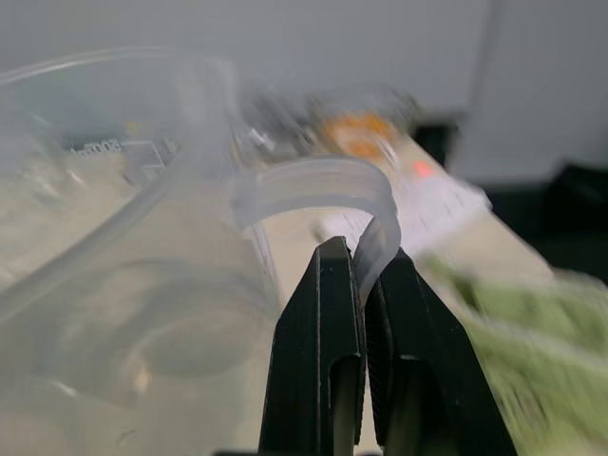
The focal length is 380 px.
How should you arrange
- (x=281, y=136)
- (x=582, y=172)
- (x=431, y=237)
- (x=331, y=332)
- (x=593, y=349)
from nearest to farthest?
1. (x=331, y=332)
2. (x=593, y=349)
3. (x=431, y=237)
4. (x=281, y=136)
5. (x=582, y=172)

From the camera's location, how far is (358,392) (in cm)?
6.3

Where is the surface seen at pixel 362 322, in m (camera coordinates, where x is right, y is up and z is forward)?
(0.011, -0.016, 0.064)

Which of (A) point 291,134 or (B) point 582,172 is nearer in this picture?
(A) point 291,134

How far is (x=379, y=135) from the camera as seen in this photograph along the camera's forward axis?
0.55 m

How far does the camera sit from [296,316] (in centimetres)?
6.6

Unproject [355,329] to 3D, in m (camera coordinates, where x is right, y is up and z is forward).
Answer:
(0.009, -0.017, 0.062)

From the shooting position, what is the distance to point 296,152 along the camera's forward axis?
495mm

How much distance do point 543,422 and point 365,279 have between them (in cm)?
23.2

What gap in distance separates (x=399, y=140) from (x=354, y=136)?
0.08 meters

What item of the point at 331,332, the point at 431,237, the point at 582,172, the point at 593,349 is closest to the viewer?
the point at 331,332

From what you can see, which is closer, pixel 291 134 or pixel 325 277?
pixel 325 277

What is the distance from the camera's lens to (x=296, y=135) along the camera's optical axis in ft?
1.70

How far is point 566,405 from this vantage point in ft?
0.76

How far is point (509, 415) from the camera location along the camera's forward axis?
233 millimetres

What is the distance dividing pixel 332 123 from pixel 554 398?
431 millimetres

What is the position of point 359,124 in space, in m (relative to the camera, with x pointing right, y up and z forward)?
(0.091, 0.155, 0.564)

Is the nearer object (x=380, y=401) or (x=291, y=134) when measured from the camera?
(x=380, y=401)

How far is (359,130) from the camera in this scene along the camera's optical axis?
55.2cm

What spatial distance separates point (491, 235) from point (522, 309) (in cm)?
12.3

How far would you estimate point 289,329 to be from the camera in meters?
0.06

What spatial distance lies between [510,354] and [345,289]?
23.8 centimetres
